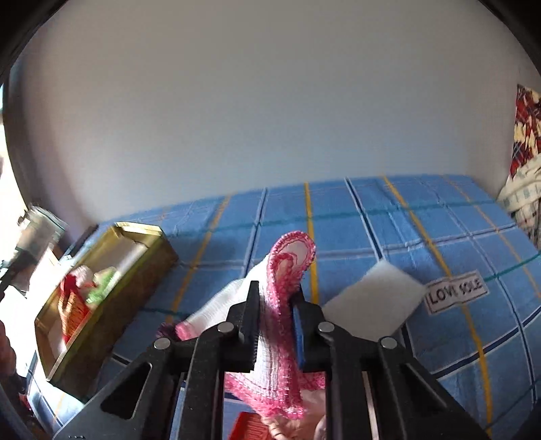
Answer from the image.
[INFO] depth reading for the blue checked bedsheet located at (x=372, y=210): 0.28 m
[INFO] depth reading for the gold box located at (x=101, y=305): 0.16 m
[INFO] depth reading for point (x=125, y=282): 0.20 m
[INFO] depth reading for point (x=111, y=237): 0.33 m
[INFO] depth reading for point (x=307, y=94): 0.29 m
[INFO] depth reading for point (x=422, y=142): 0.30 m
